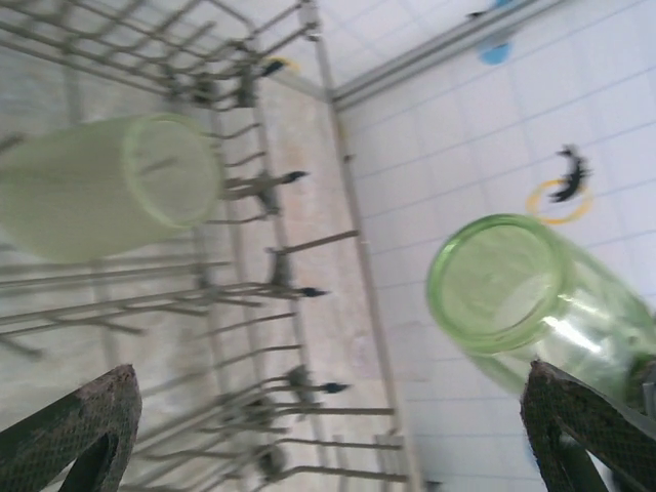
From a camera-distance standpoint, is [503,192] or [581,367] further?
[503,192]

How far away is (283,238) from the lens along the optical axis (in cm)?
50.7

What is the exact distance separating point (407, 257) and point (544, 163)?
266 millimetres

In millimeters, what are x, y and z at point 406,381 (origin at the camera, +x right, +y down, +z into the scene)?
(147, 247, 741)

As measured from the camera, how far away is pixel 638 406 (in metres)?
0.18

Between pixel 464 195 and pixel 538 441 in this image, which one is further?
pixel 464 195

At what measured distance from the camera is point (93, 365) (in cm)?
29.0

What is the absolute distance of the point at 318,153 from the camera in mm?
627

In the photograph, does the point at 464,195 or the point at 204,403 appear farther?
the point at 464,195

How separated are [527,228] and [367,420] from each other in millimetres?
480

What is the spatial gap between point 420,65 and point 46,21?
0.53 meters

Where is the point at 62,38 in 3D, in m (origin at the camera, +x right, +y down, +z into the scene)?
(-0.215, -0.170, 0.323)

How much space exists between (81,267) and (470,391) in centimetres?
61.9

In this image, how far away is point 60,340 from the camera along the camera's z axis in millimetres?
276

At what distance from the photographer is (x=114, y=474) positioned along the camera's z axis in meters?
0.08

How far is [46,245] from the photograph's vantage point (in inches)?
8.93

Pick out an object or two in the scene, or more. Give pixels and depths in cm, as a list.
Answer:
- held green cup (513, 287): 16.5 cm

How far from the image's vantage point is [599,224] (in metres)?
0.57
